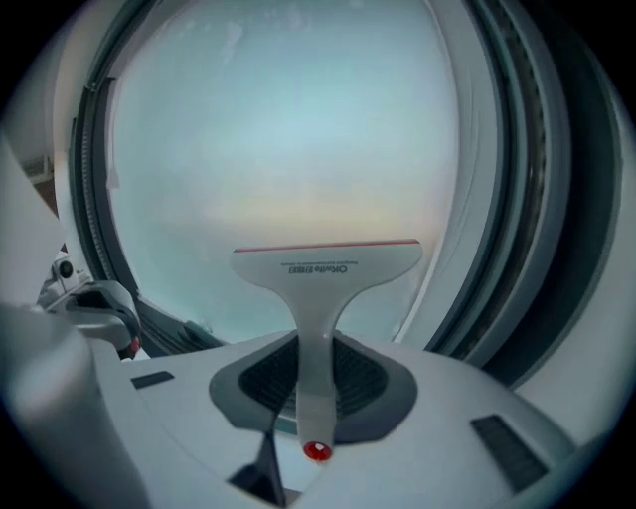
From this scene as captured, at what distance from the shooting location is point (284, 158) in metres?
0.118

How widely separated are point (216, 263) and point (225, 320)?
0.377 ft

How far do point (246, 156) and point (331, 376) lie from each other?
198mm

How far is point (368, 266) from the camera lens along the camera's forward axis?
0.303 feet

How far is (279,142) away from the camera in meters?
0.113

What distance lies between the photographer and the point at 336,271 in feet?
0.310

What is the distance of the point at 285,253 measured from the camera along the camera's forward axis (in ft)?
0.324

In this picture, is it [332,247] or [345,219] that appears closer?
[332,247]

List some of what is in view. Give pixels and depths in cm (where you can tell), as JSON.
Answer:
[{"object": "squeegee", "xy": [328, 263], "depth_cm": 9.5}, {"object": "glass", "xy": [298, 129]}]

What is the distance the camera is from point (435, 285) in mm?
125

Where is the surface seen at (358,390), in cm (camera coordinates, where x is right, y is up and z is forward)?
(2.2, -7.5, 6.6)

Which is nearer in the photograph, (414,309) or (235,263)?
(235,263)

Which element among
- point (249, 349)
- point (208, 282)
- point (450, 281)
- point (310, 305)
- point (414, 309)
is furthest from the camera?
point (208, 282)

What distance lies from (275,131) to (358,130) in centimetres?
7.2

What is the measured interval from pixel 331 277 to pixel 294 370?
0.068 meters

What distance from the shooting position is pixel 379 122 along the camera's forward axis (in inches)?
3.62

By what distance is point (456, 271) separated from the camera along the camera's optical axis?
4.29 inches

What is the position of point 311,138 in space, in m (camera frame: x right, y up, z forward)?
(-0.006, 0.099, 0.108)
